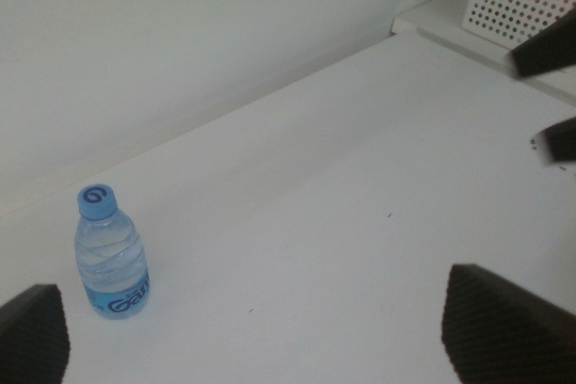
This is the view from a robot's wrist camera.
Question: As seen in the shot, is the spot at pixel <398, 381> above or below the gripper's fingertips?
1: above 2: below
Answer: 2

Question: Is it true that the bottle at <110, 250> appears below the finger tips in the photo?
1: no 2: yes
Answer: 1

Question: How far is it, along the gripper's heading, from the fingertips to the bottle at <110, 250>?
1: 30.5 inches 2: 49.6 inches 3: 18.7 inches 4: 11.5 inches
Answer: 4

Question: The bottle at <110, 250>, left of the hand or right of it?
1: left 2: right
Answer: 1

